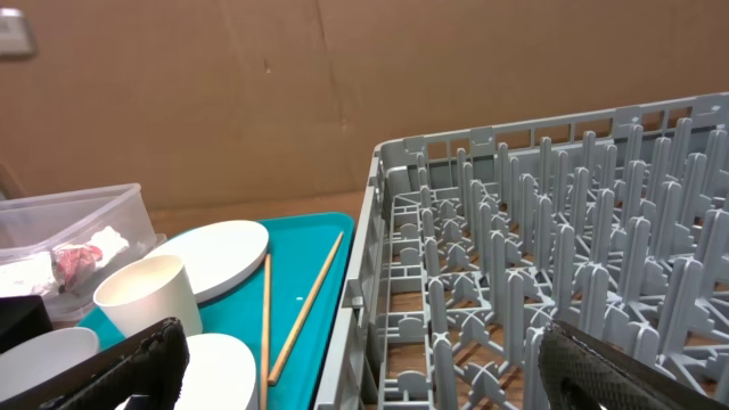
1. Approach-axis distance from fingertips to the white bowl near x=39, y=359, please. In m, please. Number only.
0.176
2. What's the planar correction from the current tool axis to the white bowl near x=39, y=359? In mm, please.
left 301, down 203
